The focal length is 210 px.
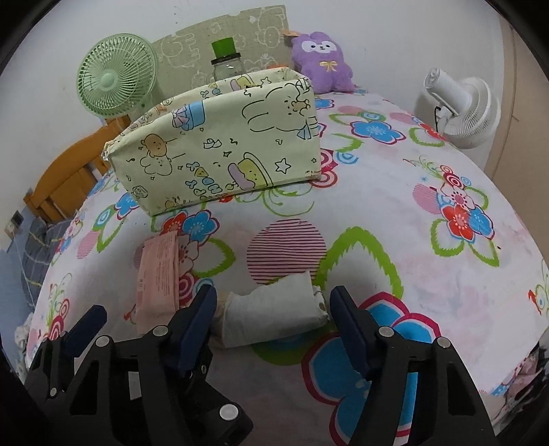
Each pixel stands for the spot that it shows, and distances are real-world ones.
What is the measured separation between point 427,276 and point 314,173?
12.8 centimetres

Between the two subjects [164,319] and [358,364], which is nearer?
[358,364]

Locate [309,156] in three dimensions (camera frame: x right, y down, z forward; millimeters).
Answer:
(31, -67, 171)

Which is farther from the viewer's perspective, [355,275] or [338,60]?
[338,60]

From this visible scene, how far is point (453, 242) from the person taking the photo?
12.2cm

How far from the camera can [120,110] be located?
0.327m

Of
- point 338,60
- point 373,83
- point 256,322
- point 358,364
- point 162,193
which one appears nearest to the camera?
point 358,364

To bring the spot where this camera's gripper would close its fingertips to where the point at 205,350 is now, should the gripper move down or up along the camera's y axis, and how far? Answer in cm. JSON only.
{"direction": "down", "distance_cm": 2.0}

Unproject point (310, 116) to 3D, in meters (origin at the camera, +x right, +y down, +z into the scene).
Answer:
(0.029, -0.092, 0.143)

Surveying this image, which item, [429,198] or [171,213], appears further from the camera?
[171,213]

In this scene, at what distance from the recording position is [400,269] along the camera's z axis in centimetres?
12.3

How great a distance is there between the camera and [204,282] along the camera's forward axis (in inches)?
5.79

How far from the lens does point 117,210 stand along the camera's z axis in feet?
0.829

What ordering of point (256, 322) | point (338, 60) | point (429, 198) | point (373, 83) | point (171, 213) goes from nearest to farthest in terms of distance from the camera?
1. point (256, 322)
2. point (429, 198)
3. point (171, 213)
4. point (338, 60)
5. point (373, 83)

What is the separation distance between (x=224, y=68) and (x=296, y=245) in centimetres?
45.5

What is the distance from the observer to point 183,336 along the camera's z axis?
0.234ft

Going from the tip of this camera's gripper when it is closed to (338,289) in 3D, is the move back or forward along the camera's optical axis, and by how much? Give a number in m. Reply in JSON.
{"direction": "back", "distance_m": 0.025}

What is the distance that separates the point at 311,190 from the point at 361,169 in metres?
0.062

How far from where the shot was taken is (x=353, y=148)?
0.223 metres

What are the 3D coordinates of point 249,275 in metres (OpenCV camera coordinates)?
(-0.016, 0.028, 0.144)

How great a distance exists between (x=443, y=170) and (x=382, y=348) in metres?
0.221

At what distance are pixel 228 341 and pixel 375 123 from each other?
33.7 centimetres

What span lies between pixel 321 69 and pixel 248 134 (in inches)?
15.87

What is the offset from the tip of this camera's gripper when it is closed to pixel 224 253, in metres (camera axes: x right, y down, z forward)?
(-0.038, -0.022, 0.031)

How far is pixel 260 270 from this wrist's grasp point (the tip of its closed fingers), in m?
0.022

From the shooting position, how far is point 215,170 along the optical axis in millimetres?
175

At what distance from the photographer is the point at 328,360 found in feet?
0.325
